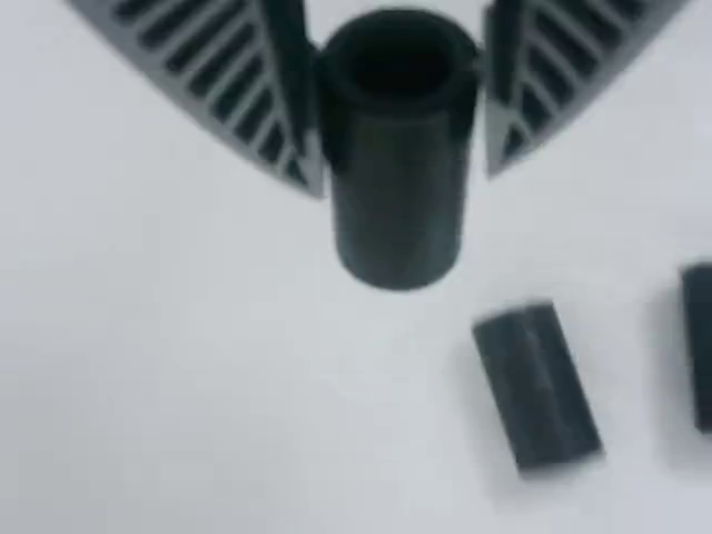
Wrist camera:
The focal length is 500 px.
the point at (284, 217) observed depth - 224mm
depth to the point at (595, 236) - 230mm
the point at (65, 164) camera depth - 213mm
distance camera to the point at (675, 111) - 227mm
